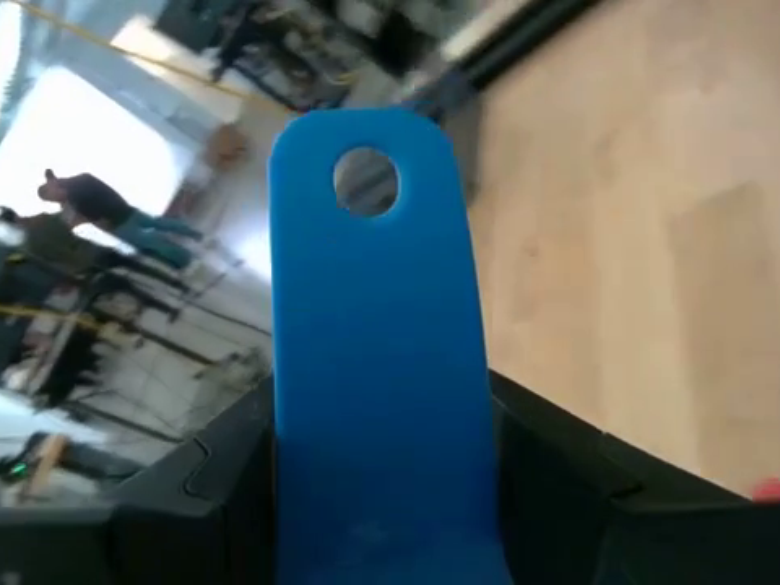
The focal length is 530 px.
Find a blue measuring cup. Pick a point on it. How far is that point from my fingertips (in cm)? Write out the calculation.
Where the fingertips would meet: pixel (389, 390), depth ≈ 11.0 cm
Blue measuring cup: pixel (385, 436), depth ≈ 7.9 cm
Forward = object depth − fingertip depth = 7.9 − 11.0 = -3.1 cm
Right of the fingertips ≈ -0.3 cm
Down from the fingertips ≈ 0.2 cm
Distance = √(forward² + right² + down²) = √((-3.1)² + (-0.3)² + 0.2²) = 3.1 cm
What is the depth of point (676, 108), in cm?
35.5
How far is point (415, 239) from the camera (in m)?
0.086
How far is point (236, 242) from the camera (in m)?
4.333
